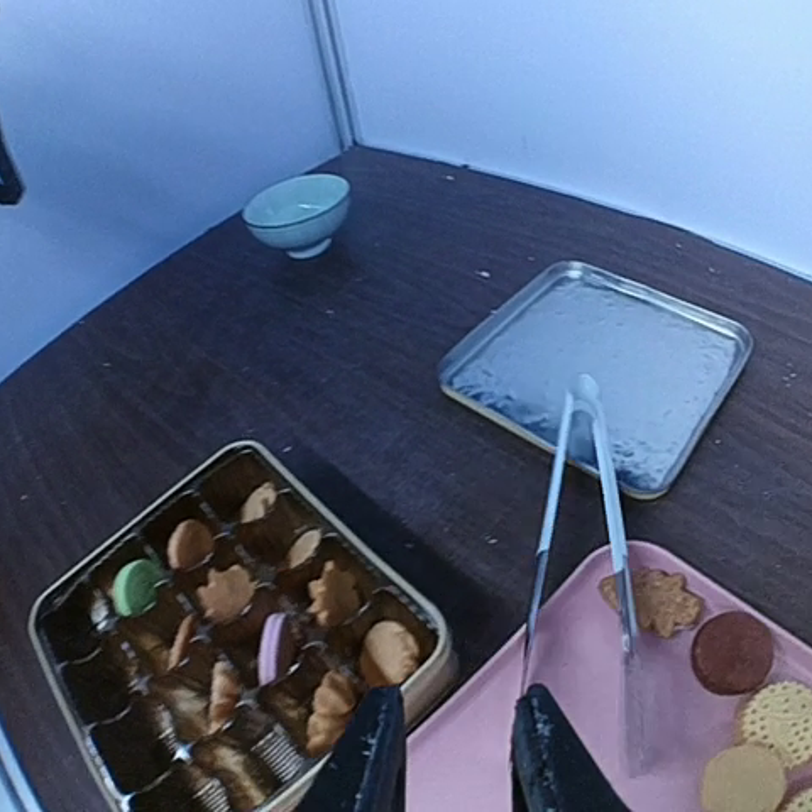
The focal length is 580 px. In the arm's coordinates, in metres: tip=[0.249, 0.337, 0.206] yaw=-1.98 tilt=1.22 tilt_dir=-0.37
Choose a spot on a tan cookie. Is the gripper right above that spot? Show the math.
Tan cookie: at (784, 719)
Where the gripper would land: (506, 807)
Offset right in the picture ≈ 0.141 m
Offset up in the picture ≈ 0.020 m
Picture right, in the arm's axes = (cos(yaw), sin(yaw)) = (cos(-1.98), sin(-1.98)) = (-0.398, -0.917)
Picture up, in the arm's axes = (-sin(yaw), cos(yaw)) = (0.917, -0.398)
Move = offset right × picture right + offset up × picture up = 0.141 × (-0.398, -0.917) + 0.020 × (0.917, -0.398) = (-0.038, -0.137) m
Goal = tip + move = (0.249, 0.337) + (-0.038, -0.137) = (0.211, 0.200) m
Length of the move = √((-0.038)² + (-0.137)²) = 0.142 m
Lined up (within 0.02 m)? 0.142 ≥ 0.02, so no
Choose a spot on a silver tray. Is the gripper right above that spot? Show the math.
Silver tray: at (667, 359)
Where the gripper would land: (506, 807)
Offset right in the picture ≈ 0.141 m
Offset up in the picture ≈ 0.287 m
Picture right, in the arm's axes = (cos(yaw), sin(yaw)) = (cos(-1.98), sin(-1.98)) = (-0.398, -0.917)
Picture up, in the arm's axes = (-sin(yaw), cos(yaw)) = (0.917, -0.398)
Move = offset right × picture right + offset up × picture up = 0.141 × (-0.398, -0.917) + 0.287 × (0.917, -0.398) = (0.207, -0.244) m
Goal = tip + move = (0.249, 0.337) + (0.207, -0.244) = (0.456, 0.093) m
Length of the move = √(0.207² + (-0.244)²) = 0.320 m
Lined up (within 0.02 m)? 0.320 ≥ 0.02, so no
